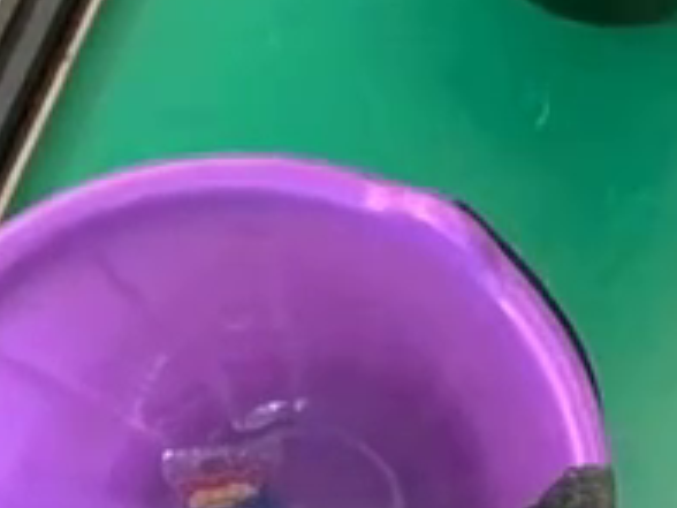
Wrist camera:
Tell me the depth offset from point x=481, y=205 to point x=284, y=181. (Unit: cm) approximately -13.6 cm
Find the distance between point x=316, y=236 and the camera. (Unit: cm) approximately 28.5 cm
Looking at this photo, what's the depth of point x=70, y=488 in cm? approximately 34.4 cm
